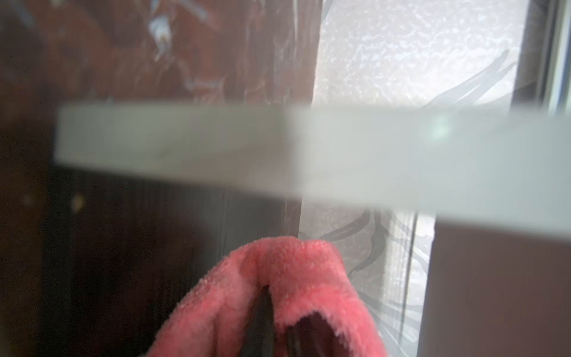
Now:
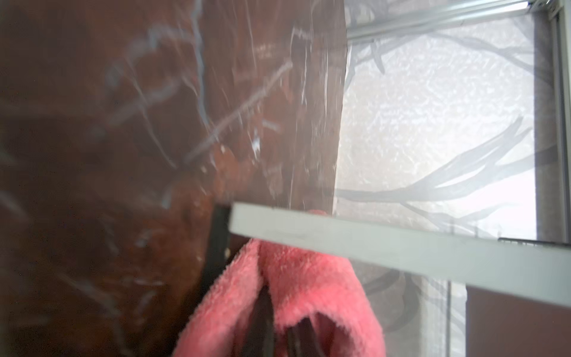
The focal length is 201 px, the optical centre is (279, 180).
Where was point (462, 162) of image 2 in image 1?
[441, 103]
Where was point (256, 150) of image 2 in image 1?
[161, 38]
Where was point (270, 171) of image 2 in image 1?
[199, 84]
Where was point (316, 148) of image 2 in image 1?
[283, 77]
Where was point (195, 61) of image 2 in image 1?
out of view
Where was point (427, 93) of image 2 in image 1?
[414, 21]
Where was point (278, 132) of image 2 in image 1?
[211, 27]
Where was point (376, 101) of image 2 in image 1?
[358, 31]
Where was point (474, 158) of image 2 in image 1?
[454, 98]
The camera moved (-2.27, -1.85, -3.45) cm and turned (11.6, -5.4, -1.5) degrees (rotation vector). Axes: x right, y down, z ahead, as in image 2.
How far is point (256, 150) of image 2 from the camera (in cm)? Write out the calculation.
Same point in image 1: (161, 38)
Lens distortion: small, but non-square pixels can throw off triangulation
Estimated depth: about 12.7 cm
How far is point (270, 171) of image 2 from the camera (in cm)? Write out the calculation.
Same point in image 1: (199, 84)
Lens distortion: small, but non-square pixels can throw off triangulation
Estimated depth: about 14.7 cm
